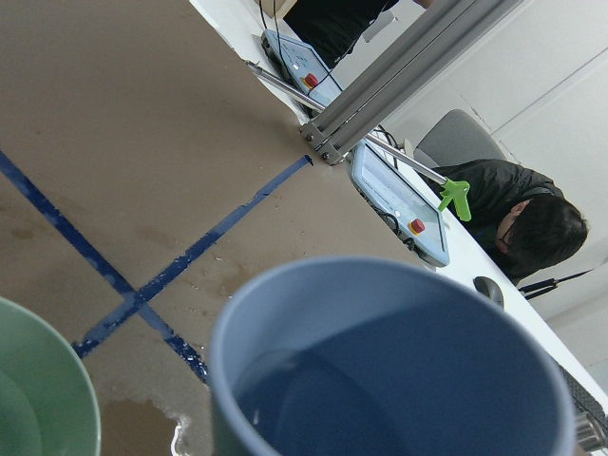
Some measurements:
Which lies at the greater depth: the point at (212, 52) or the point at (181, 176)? The point at (212, 52), I'd say.
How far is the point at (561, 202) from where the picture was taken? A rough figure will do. Roughly 1264 mm from the viewpoint.
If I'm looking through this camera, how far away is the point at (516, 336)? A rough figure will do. The point at (516, 336) sits about 128 mm away.
